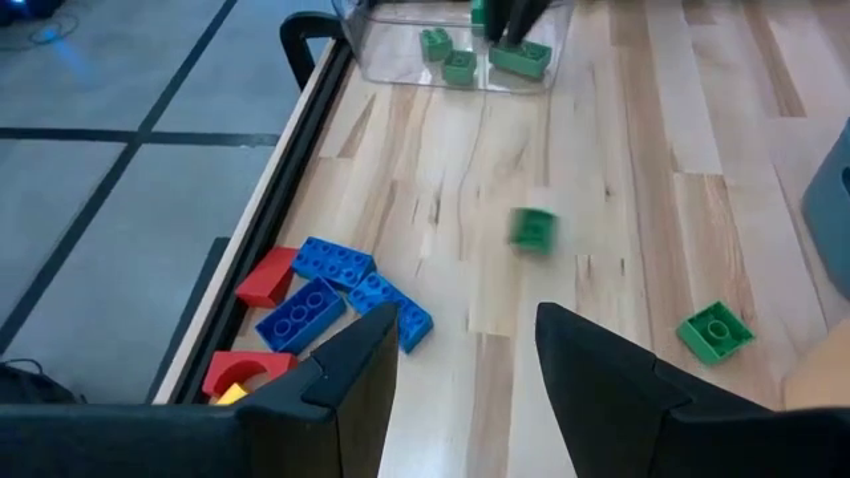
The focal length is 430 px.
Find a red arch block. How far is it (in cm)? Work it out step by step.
Position in the image: (234, 365)
Edge pixels: (205, 378), (283, 353)
Apparent span = sqrt((283 - 205)^2 + (378 - 353)^2) = 82 px
Actual span: about 5.8 cm
Distance = focal length * actual span / apparent span = 430 * 5.8 / 82 = 30.4 cm
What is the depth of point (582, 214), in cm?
38.0
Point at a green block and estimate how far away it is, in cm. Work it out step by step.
Position in the image: (715, 333)
Edge pixels: (693, 352), (735, 315)
Apparent span = sqrt((735 - 693)^2 + (352 - 315)^2) = 56 px
Actual span: about 3.8 cm
Distance = focal length * actual span / apparent span = 430 * 3.8 / 56 = 29.2 cm
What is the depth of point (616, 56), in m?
0.49
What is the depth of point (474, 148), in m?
0.44
